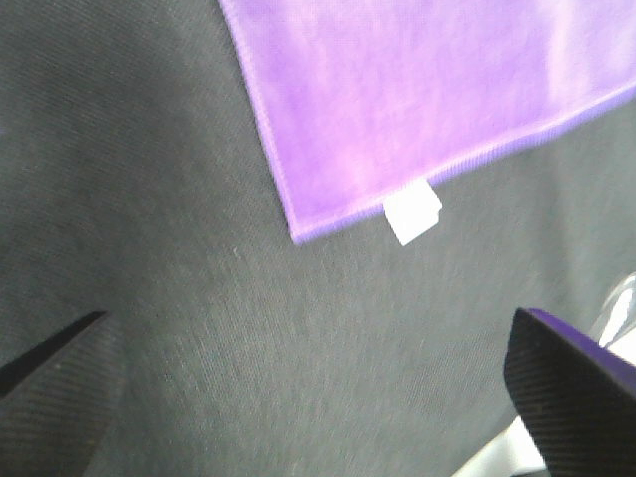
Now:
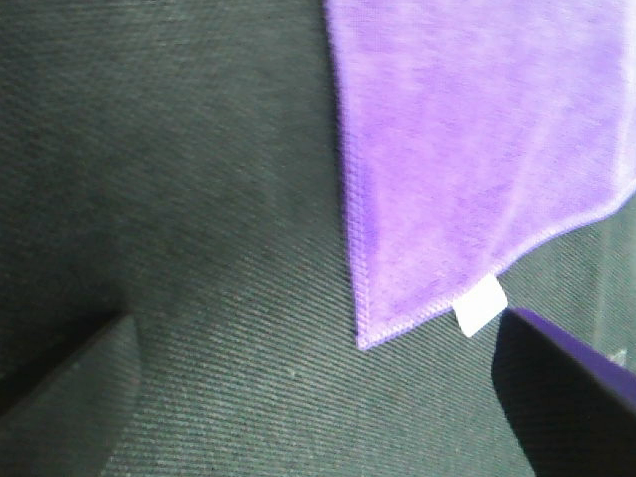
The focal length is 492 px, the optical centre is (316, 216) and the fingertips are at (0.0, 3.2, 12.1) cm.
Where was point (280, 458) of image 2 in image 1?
[237, 319]
